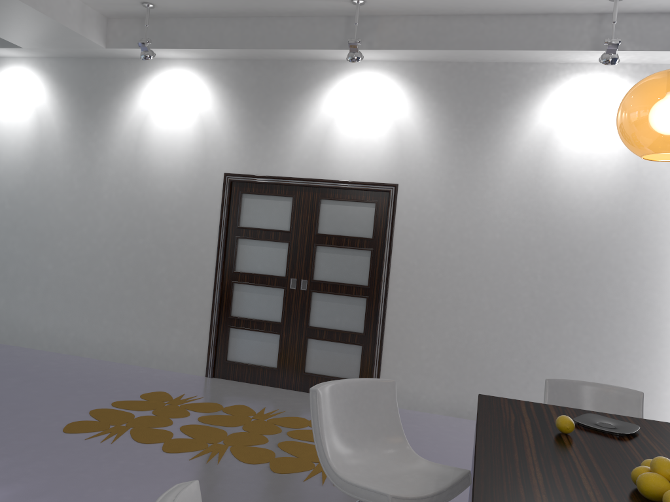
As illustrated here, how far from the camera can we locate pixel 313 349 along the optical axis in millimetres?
5596

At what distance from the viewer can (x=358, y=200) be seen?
548cm

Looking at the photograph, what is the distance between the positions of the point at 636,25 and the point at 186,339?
4924 mm

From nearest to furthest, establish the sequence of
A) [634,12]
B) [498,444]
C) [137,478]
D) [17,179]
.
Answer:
1. [498,444]
2. [137,478]
3. [634,12]
4. [17,179]

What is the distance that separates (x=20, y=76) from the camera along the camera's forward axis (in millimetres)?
6462

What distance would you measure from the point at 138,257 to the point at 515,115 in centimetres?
397

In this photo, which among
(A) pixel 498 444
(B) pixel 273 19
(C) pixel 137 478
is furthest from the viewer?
(B) pixel 273 19

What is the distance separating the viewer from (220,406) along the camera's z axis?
4870mm

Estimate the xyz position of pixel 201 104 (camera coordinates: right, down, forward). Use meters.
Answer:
(-1.36, -1.49, 5.90)

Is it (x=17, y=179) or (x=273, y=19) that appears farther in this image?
(x=17, y=179)

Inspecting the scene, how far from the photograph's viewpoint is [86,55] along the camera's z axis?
6163 millimetres

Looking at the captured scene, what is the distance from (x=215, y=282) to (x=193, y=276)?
258 mm

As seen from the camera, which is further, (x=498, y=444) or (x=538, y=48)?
(x=538, y=48)

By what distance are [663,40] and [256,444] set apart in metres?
4.37

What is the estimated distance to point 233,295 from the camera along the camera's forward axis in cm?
582

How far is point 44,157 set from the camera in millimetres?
6363

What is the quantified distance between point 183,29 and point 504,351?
428 cm

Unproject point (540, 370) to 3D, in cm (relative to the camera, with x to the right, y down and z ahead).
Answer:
(178, 104, 503)

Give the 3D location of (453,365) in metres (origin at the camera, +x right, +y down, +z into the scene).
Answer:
(1.06, 1.03, 5.22)

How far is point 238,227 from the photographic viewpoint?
5787 mm

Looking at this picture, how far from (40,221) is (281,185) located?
110 inches

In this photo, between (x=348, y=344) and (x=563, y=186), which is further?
(x=348, y=344)

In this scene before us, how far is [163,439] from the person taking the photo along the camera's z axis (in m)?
3.97
